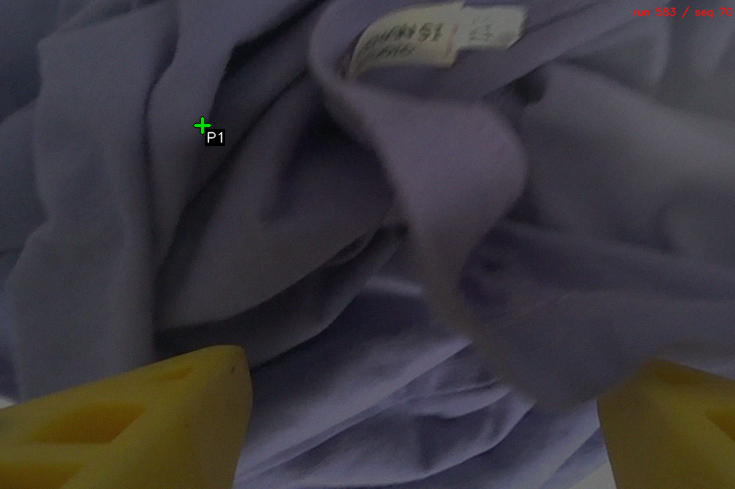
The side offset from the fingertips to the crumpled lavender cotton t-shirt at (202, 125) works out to 4.6 cm to the left.
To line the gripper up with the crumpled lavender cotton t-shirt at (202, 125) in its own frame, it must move 3.5 cm up.
